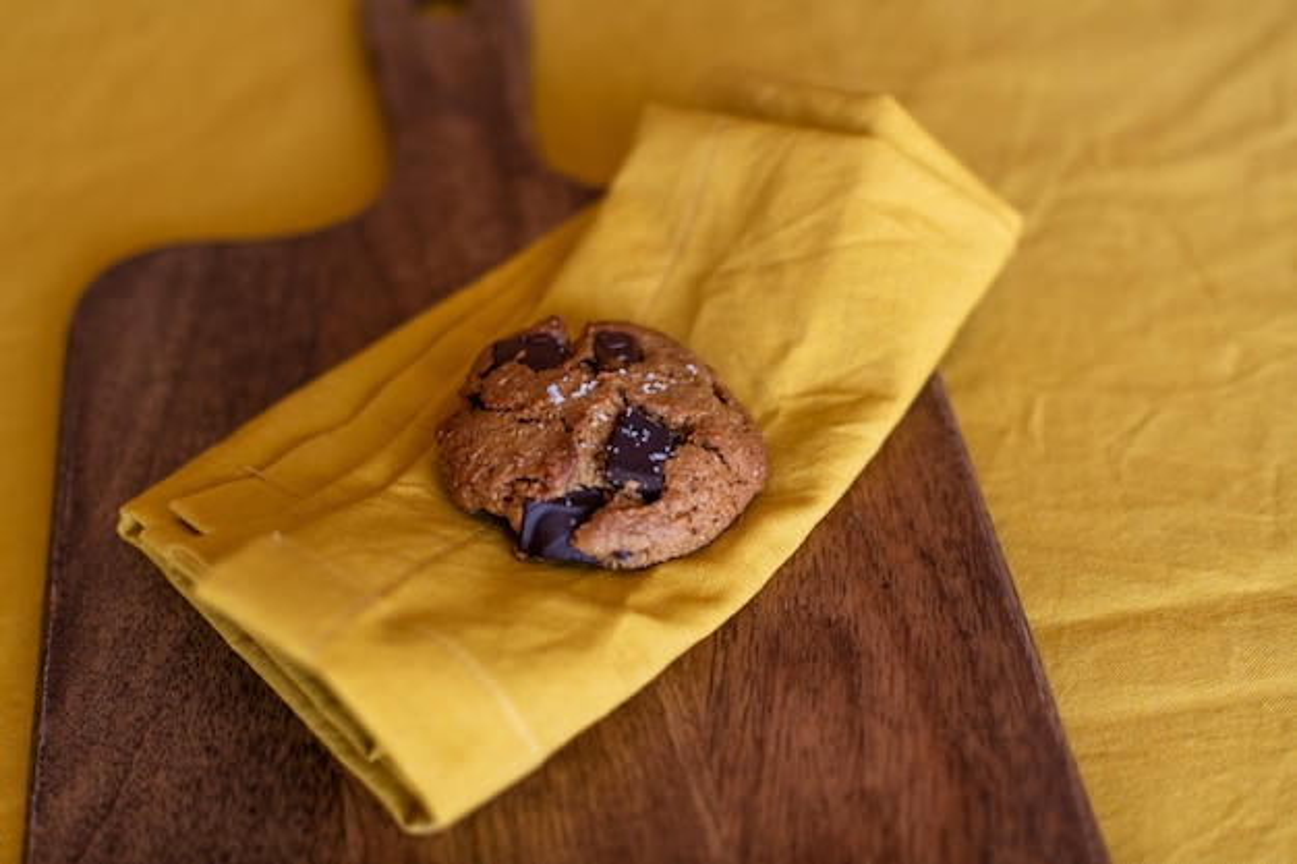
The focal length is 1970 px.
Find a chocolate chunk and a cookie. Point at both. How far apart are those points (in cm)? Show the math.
Chocolate chunk: pixel (558, 525), depth: about 44.0 cm
Cookie: pixel (599, 446), depth: about 45.0 cm
Gap across the image: about 2.0 cm
Depth gap = 45.0 - 44.0 = 1.0 cm
Total distance = sqrt(gap across the image^2 + depth gap^2) = sqrt(2.0^2 + 1.0^2) = 2.2 cm
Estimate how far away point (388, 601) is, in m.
0.419
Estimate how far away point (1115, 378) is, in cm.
52.9
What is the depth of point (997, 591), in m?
0.454
